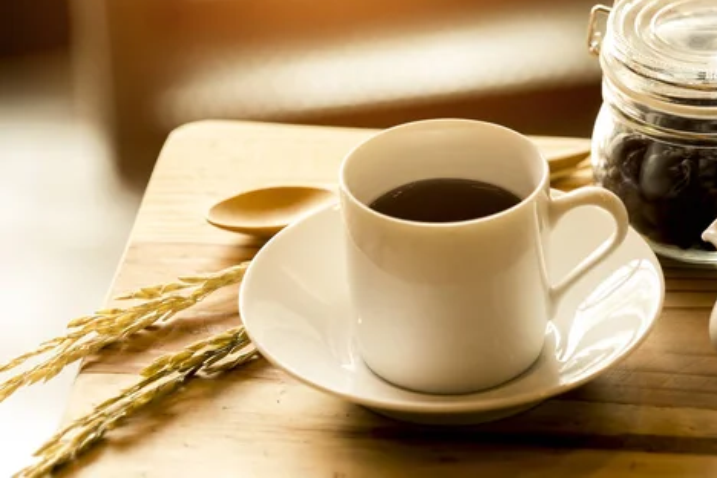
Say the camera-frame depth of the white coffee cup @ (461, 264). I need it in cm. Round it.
approximately 66 centimeters

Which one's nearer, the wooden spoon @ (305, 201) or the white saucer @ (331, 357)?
the white saucer

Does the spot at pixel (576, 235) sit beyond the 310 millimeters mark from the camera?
yes

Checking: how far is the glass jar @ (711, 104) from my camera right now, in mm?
approximately 741 millimeters

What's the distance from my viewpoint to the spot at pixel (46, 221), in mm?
approximately 987 millimeters

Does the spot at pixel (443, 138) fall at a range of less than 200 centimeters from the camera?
yes

